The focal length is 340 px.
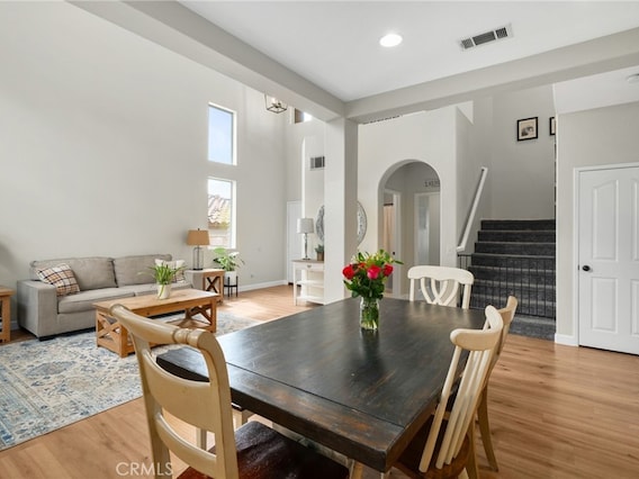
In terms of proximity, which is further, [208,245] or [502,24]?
[208,245]

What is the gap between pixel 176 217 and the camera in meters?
6.01

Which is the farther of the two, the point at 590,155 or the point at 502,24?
the point at 590,155

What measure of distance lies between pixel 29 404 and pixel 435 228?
297 inches

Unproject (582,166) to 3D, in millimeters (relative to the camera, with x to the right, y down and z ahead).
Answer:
(2848, -790, 3784)

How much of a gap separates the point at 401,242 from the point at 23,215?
20.2ft

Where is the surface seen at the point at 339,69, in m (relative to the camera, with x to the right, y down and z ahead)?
(0.18, -1.58, 3.12)

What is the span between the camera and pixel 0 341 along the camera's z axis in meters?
3.57

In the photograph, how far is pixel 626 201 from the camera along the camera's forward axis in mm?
3586

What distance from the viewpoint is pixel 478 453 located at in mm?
1958

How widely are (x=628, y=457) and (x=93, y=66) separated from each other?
6970 millimetres

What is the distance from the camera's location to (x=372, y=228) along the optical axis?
232 inches

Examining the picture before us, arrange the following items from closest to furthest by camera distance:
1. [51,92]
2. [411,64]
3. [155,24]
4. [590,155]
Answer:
[155,24] < [411,64] < [590,155] < [51,92]

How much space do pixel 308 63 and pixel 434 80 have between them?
1275 millimetres

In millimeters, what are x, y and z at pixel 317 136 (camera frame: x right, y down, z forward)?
(-42, -1984, 6473)

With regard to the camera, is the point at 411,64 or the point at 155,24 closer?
the point at 155,24

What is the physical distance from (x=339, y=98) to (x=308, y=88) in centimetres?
56

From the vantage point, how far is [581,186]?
380 centimetres

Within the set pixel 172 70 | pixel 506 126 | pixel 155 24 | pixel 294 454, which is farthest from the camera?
pixel 506 126

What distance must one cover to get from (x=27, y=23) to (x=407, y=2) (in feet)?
16.3

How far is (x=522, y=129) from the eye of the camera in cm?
680

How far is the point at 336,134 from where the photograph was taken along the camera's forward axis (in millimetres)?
4033

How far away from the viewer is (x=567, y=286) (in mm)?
3866
